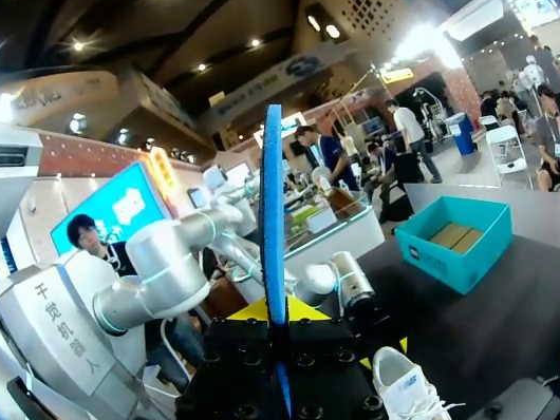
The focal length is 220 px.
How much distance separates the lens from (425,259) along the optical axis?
2.003 feet

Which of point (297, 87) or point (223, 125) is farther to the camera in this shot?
point (223, 125)

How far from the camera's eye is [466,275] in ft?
1.373

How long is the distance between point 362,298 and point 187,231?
0.476 meters

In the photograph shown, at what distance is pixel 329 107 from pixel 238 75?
2984 millimetres

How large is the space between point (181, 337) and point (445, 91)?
24.419 feet

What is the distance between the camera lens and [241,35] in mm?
4323

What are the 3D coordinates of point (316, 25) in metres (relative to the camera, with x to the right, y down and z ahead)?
(1.028, -5.223, 4.625)

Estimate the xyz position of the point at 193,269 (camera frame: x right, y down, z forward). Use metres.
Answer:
(-0.176, 0.122, 0.420)

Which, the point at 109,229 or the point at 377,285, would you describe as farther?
the point at 109,229

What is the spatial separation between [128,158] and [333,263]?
4.667 meters

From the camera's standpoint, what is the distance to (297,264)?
148.1 cm

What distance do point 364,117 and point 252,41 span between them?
12.878 ft

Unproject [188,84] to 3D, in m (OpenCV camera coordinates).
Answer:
(-2.624, -3.627, 5.299)

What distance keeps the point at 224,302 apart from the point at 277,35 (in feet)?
20.929

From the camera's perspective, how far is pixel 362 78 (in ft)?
17.642

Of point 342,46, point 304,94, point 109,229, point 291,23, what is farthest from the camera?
point 304,94

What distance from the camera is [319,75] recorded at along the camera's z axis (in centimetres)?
575.1

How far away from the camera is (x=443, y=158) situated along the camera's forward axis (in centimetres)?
391.7

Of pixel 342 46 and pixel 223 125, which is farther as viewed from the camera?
pixel 223 125

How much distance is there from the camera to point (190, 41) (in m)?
3.820

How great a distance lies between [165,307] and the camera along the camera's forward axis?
1.203 ft

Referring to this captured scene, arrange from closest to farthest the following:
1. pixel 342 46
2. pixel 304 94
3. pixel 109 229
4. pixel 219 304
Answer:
pixel 109 229
pixel 219 304
pixel 342 46
pixel 304 94
